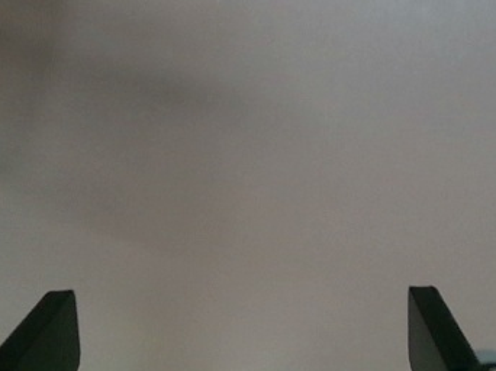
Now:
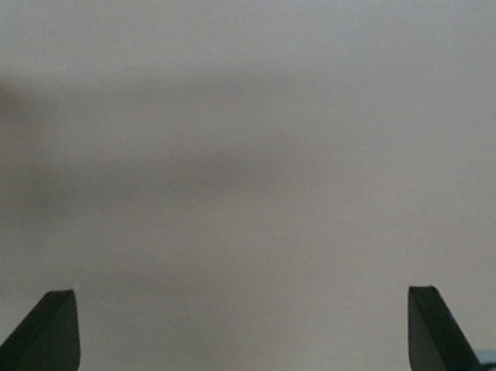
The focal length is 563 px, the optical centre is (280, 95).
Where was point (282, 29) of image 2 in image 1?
[366, 44]
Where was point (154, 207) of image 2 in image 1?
[172, 160]
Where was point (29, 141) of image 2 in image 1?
[75, 50]
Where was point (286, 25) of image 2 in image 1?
[372, 41]
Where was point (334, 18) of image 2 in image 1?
[418, 53]
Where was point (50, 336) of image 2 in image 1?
on the gripper
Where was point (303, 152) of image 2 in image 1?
[335, 164]
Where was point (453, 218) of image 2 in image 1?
[440, 271]
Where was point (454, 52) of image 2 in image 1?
out of view
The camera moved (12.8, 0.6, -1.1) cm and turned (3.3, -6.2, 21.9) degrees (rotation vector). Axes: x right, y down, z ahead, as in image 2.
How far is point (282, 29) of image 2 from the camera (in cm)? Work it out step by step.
Match in image 1: (366, 44)
Lens distortion: small
With the camera's turn undone = (366, 44) rotated by (-3.3, 6.2, -21.9) degrees = (408, 35)
Shift in x = 408 - 282 = 126 px
Pixels from centre = 408 - 280 = 128 px
Depth = (focal length * move right - pixels from centre * move ahead) / shift = (563 * 12.8 - 128 * (-1.1)) / 126 = (7206.4 - (-140.8)) / 126 = 7347.2 / 126 = 58.3 cm
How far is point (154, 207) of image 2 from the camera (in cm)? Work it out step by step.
Match in image 1: (172, 160)
Lens distortion: small
With the camera's turn undone = (172, 160) rotated by (-3.3, 6.2, -21.9) degrees = (270, 216)
Shift in x = 270 - 154 = 116 px
Pixels from centre = 270 - 280 = -10 px
Depth = (focal length * move right - pixels from centre * move ahead) / shift = (563 * 12.8 - (-10) * (-1.1)) / 116 = (7206.4 - 11) / 116 = 7195.4 / 116 = 62.0 cm
